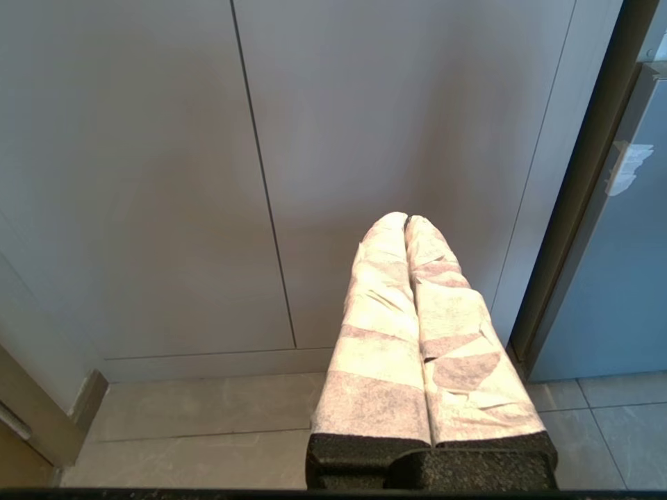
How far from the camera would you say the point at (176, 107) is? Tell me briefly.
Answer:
The depth of the point at (176, 107) is 0.686 m.
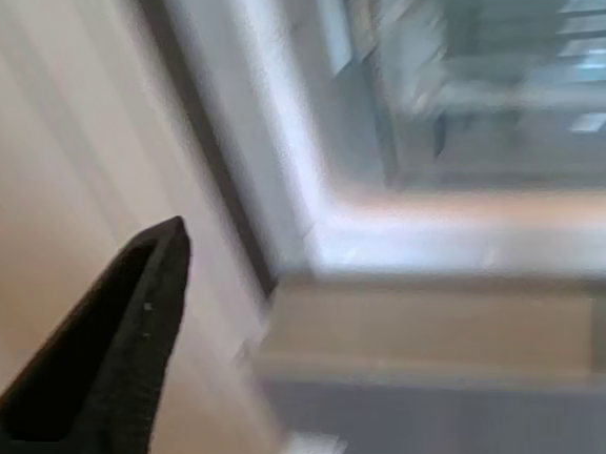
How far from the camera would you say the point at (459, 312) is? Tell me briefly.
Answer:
The depth of the point at (459, 312) is 0.398 m.
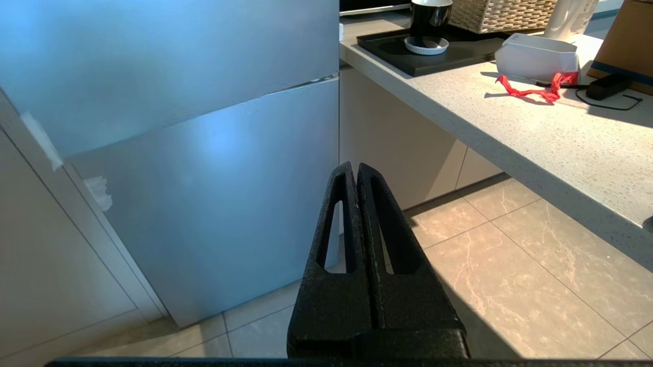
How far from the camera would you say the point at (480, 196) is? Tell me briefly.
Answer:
The depth of the point at (480, 196) is 1.596 m.
